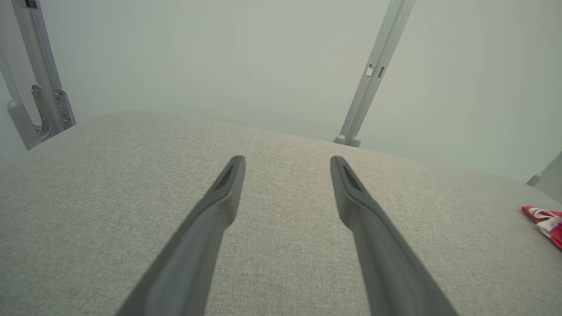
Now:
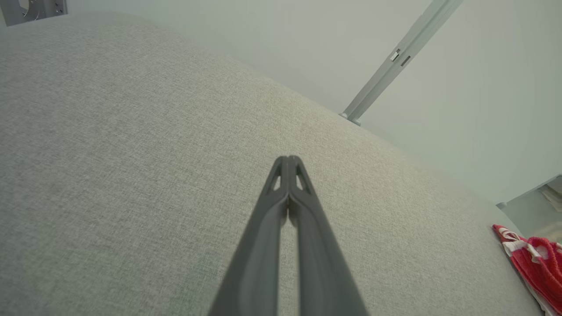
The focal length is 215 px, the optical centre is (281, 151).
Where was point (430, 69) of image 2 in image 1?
[406, 72]
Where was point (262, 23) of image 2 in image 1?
[240, 80]
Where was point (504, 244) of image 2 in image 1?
[538, 225]
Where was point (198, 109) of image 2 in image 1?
[190, 182]
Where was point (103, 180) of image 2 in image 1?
[114, 275]
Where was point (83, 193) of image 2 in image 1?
[98, 292]
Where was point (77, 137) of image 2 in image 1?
[89, 240]
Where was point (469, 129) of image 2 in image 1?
[468, 114]
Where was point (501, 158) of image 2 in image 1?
[513, 131]
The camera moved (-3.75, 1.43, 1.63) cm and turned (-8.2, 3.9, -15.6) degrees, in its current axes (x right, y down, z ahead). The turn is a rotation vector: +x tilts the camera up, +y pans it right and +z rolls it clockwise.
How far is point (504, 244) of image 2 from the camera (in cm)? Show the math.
Same point in image 1: (538, 225)
Lens distortion: too large to triangulate
Estimated depth ≈ 36.0 cm
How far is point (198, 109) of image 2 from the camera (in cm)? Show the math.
Same point in image 1: (190, 182)
Lens distortion: small
Without the rotation = (190, 182) rotated by (8.2, -3.9, 15.6) degrees = (172, 124)
Shift in x = 172 − 198 = -26 px
Pixels from centre = 172 − 281 = -109 px
Depth = (focal length × move right − pixels from centre × move ahead) / shift = (215 × (-3.75) − (-109) × 1.63) / (-26) = (-806.25 − (-177.67)) / (-26) = -628.58 / (-26) = 24.2 cm
